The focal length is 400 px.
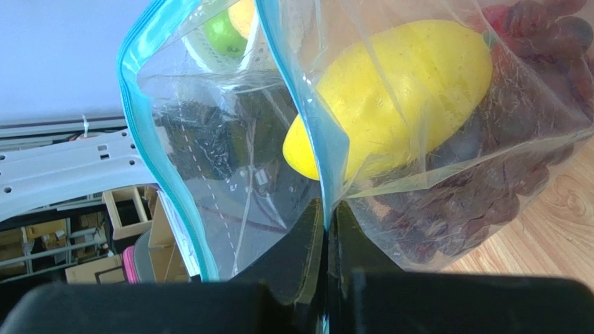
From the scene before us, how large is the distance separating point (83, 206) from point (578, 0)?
4721mm

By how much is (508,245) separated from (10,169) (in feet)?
1.512

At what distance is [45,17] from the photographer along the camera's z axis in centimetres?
61.6

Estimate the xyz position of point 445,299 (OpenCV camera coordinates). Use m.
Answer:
(0.012, 0.011, 0.032)

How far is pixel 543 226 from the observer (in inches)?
11.06

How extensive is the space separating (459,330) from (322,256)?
0.067 m

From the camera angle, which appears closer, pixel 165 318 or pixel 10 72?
pixel 165 318

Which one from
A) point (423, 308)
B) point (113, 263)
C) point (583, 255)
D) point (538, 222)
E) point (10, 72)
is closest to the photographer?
point (423, 308)

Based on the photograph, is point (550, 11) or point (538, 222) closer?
point (550, 11)

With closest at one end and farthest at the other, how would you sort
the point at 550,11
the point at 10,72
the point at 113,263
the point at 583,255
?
1. the point at 550,11
2. the point at 583,255
3. the point at 10,72
4. the point at 113,263

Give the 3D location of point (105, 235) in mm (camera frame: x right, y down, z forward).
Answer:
(-1950, 702, 4273)

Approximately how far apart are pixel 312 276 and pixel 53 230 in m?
4.940

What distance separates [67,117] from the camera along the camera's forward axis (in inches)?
29.72

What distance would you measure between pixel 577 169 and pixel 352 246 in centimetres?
23.8

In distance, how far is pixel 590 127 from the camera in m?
0.239

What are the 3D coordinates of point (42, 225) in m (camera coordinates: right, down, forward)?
(-2.588, 0.598, 4.292)

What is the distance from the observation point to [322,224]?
11.6cm

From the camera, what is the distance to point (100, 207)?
4364mm

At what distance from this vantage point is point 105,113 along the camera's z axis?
2.575 ft

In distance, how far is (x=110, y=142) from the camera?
0.449 m

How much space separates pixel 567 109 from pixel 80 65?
2.339 ft

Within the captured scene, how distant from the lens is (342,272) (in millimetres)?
82

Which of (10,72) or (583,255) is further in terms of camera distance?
(10,72)
